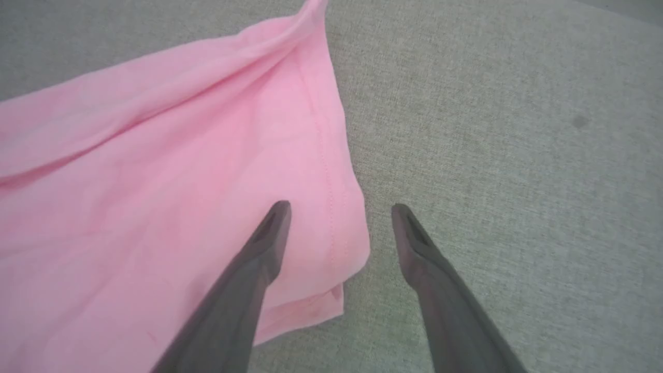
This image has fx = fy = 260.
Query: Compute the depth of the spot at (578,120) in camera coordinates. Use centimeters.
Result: 15.7 centimeters.
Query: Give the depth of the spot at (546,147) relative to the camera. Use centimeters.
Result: 15.2 centimeters.
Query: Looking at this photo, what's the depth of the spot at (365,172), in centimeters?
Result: 14.9 centimeters.
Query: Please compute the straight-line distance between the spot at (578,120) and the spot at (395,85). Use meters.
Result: 0.118 meters.
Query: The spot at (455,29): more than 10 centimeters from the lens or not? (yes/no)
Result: Yes.
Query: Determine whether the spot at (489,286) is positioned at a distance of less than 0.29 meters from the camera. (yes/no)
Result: Yes.
